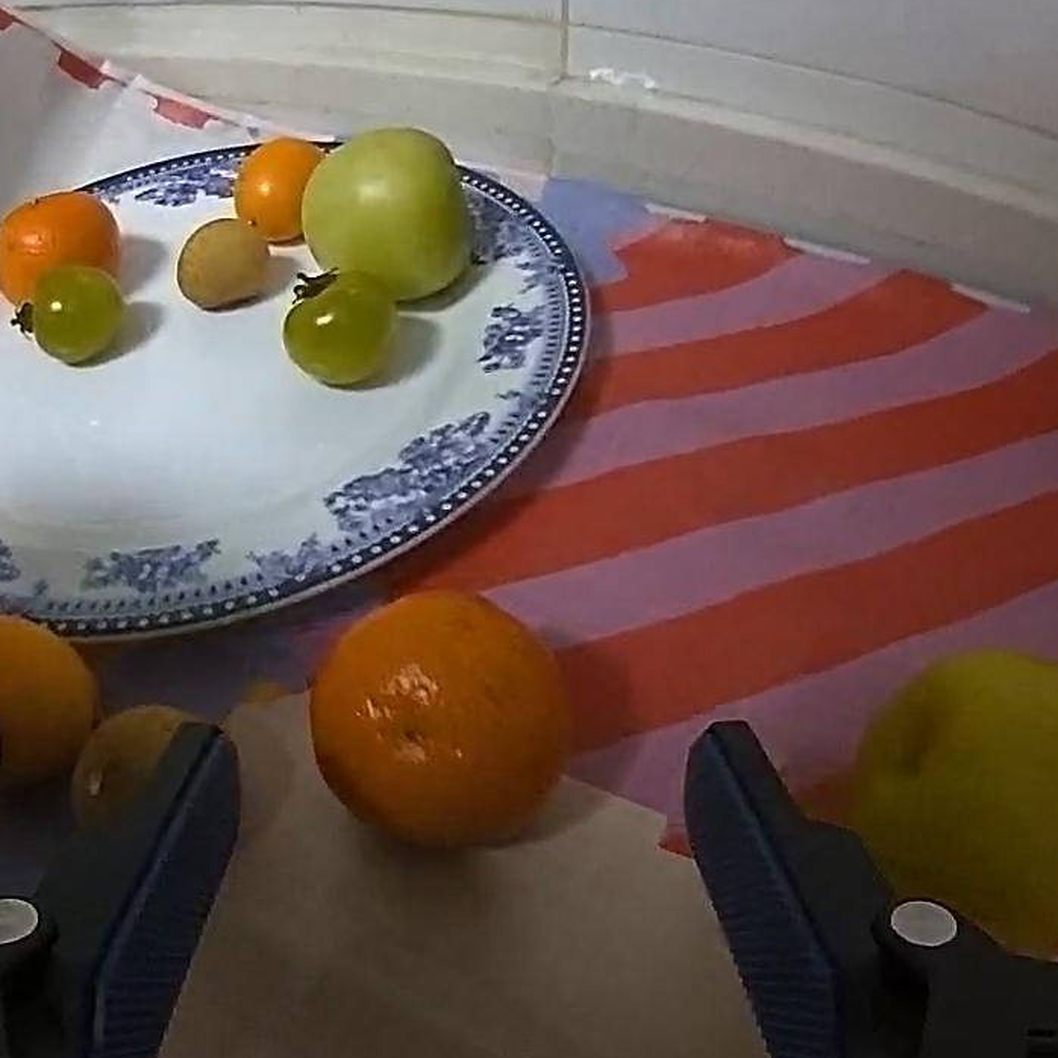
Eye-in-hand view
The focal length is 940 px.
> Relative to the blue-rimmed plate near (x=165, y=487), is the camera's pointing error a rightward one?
yes
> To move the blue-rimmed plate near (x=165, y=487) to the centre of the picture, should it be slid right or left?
right
